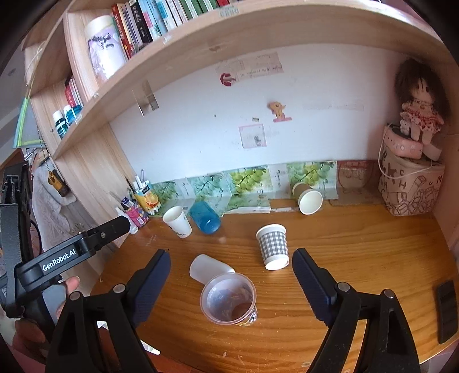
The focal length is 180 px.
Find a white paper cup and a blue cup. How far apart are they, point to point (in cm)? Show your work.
White paper cup: at (174, 217), depth ≈ 54.0 cm
Blue cup: at (204, 217), depth ≈ 51.6 cm
Gap in the image plane ≈ 10.1 cm
Depth gap = 54.0 - 51.6 = 2.4 cm
Distance = √(gap in the image plane² + depth gap²) = √(10.1² + 2.4²) = 10.4 cm
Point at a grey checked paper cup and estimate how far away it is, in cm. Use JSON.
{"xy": [271, 237], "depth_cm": 37.3}
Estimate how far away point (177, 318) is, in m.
0.338
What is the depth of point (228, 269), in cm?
36.3
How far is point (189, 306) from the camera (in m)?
0.359
